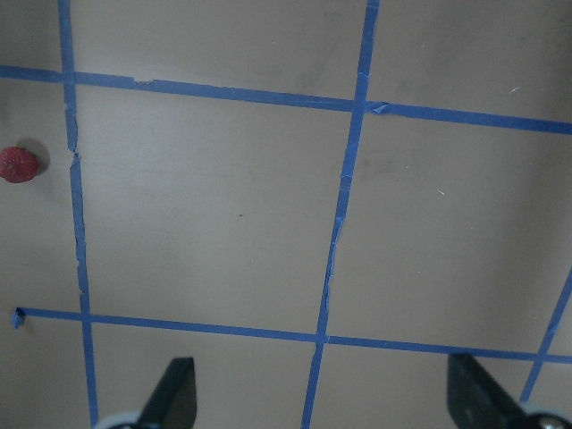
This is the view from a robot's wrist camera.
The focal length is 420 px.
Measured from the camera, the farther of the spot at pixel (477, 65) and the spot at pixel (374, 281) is the spot at pixel (374, 281).
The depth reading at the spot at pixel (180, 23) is 0.328 meters.
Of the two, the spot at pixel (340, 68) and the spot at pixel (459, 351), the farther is the spot at pixel (459, 351).
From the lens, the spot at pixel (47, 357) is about 0.444 meters away.
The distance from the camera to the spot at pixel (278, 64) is 0.339 meters.
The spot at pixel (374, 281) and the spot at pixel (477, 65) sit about 0.213 meters from each other.
